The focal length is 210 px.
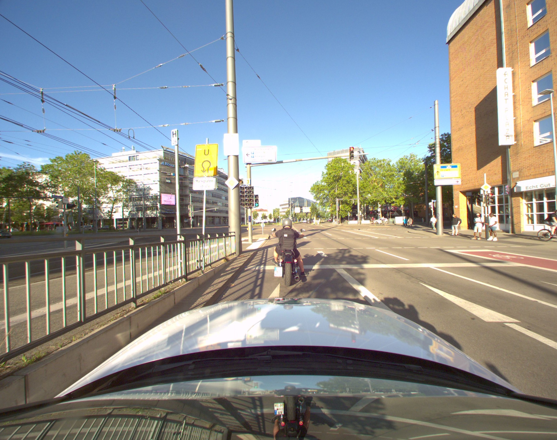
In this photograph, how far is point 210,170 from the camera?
5388mm

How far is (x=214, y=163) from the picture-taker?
5.44 metres

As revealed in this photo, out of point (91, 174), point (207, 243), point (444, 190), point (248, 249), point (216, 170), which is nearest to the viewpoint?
point (216, 170)

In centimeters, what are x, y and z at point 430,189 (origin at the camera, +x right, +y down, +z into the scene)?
(2537, -496, 3568)

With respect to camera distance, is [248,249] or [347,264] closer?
[347,264]

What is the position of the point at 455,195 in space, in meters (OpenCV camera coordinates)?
(17.75, -2.33, 21.40)

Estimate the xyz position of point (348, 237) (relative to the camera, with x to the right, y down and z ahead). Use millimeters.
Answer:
(5561, 1565, 17648)

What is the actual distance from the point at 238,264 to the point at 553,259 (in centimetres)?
1107

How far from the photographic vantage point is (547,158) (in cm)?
1374

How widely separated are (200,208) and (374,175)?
202 ft

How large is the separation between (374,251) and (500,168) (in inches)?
631

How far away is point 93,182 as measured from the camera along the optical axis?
50.9 m

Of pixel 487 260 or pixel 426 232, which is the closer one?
pixel 487 260

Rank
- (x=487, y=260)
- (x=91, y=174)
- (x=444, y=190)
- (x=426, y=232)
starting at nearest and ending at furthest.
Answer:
1. (x=487, y=260)
2. (x=426, y=232)
3. (x=444, y=190)
4. (x=91, y=174)

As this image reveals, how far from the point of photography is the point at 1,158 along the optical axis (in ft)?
60.2

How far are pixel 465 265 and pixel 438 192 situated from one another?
117 ft

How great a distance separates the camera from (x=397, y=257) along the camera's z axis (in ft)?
27.1

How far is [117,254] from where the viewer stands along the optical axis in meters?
2.57

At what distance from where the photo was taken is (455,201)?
21.4 meters

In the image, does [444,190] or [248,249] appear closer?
[248,249]

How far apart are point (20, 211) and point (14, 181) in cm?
4216

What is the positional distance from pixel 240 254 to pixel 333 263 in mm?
3866

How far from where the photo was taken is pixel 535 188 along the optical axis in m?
14.2
